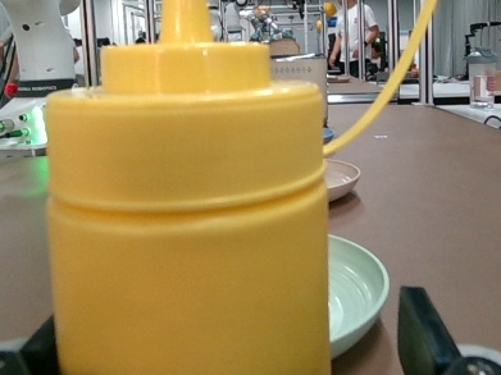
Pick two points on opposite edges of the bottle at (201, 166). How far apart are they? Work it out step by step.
Actual size ~ 5.7 cm
Edges: (49, 170), (323, 163)
Size in the image = sqrt((323 - 49)**2 + (170 - 163)**2) = 274 px
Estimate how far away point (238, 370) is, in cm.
9.5
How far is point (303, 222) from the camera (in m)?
0.103
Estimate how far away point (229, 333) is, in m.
0.094
